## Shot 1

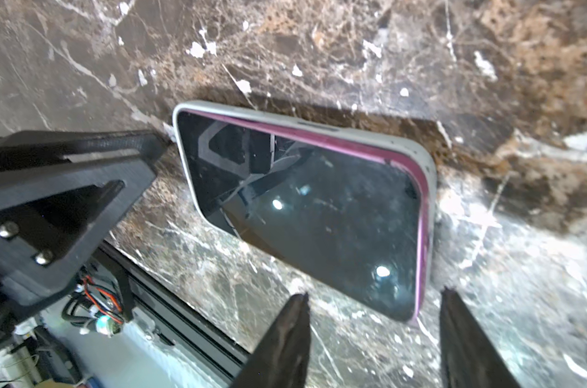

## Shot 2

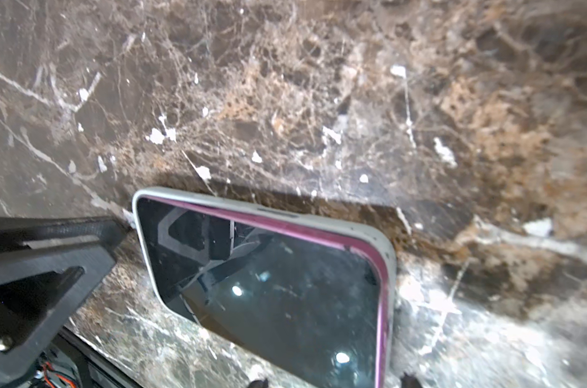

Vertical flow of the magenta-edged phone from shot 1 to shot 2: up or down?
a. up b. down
b
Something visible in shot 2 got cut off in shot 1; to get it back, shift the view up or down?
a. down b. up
b
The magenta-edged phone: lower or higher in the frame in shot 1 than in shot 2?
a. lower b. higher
b
